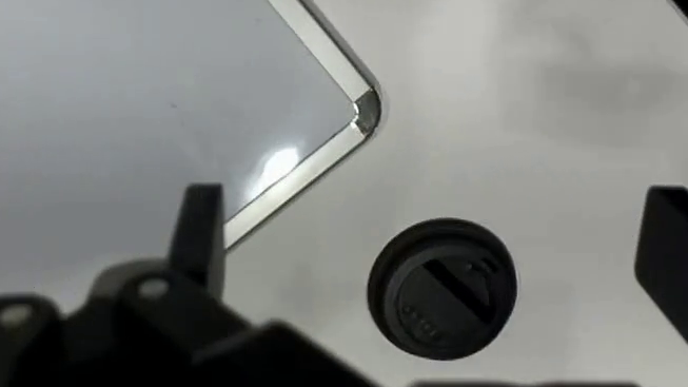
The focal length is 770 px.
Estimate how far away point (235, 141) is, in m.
0.404
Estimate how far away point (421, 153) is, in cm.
41.0
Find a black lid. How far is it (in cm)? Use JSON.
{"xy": [444, 275], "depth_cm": 42.0}
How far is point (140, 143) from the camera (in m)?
0.405
